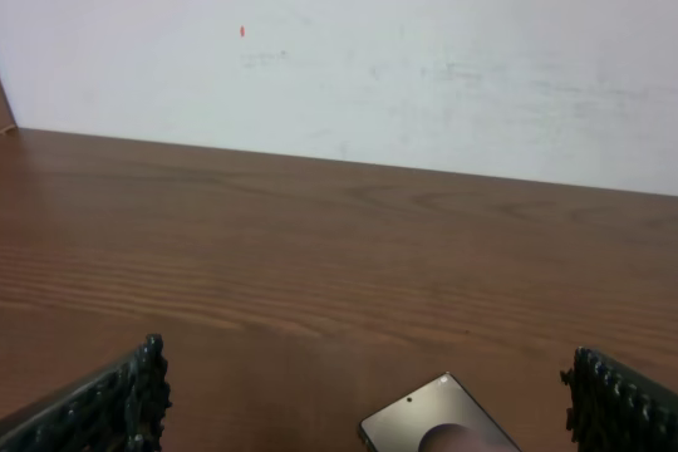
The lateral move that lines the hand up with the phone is 4cm right.
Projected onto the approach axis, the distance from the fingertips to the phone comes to 10cm.
